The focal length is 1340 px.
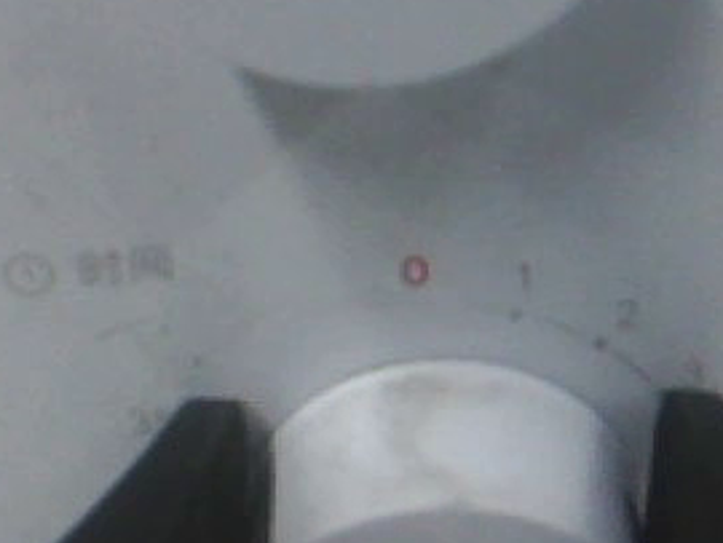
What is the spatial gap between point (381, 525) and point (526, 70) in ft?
0.125

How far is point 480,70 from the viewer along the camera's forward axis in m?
0.103

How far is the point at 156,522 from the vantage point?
96 millimetres

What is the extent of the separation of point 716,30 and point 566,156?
16 millimetres

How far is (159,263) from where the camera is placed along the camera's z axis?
114 mm

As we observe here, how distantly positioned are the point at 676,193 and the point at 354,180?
27 mm

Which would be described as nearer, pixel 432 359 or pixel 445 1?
pixel 445 1

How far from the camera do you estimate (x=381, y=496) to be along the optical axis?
11.0 cm

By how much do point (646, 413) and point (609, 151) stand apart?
2.9 centimetres

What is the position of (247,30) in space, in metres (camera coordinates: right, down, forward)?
(-0.007, -0.016, 0.085)

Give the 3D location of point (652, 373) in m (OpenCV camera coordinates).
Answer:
(0.026, 0.009, 0.122)

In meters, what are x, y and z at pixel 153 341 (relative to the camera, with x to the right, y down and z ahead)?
(-0.018, 0.006, 0.119)

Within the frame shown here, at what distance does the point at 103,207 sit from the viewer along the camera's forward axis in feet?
0.366

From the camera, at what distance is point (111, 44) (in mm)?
103

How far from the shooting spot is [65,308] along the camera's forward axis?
0.118 m

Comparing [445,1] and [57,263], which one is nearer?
[445,1]

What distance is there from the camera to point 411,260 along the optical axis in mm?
115

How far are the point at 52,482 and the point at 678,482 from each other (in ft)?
0.191

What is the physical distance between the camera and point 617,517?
0.380 feet
